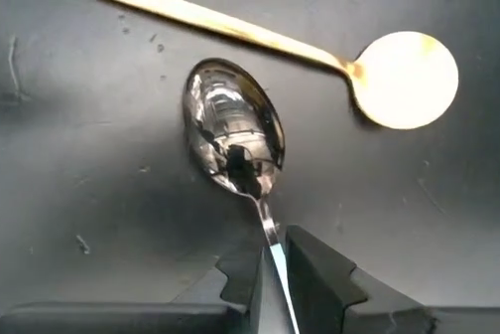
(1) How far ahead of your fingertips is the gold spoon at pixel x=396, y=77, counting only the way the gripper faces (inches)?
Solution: Roughly 1.8in
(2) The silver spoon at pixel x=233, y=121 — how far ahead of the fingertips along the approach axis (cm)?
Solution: Roughly 1.8cm
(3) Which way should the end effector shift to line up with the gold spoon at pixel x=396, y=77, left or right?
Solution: Right
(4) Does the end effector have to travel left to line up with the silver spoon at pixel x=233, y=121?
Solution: Yep
